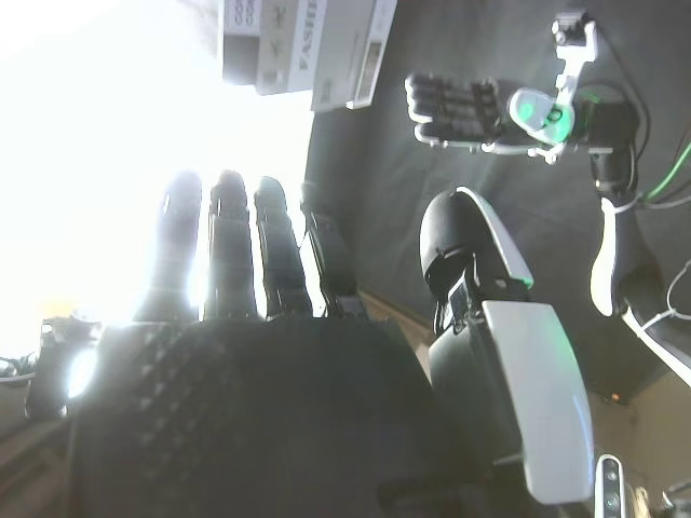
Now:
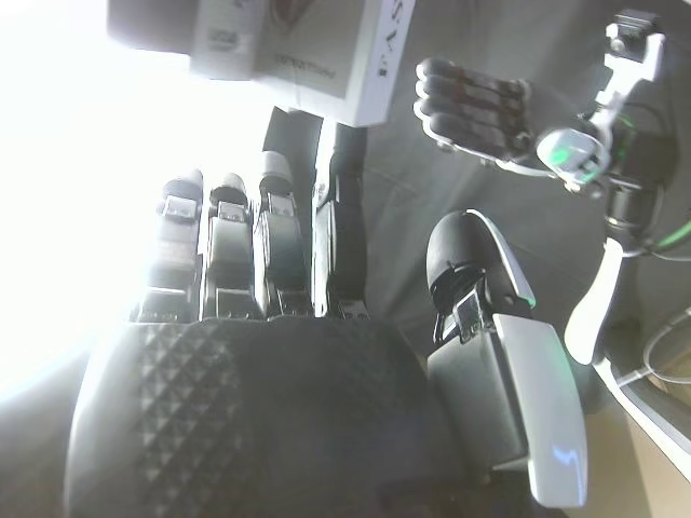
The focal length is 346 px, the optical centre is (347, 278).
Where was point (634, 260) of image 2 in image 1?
[628, 214]
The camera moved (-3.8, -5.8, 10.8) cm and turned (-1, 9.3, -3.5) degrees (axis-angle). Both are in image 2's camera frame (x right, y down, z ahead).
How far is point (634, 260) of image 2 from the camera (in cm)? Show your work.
Match in image 1: (628, 214)
Lens distortion: too large to triangulate
Estimated depth ≈ 41.7 cm
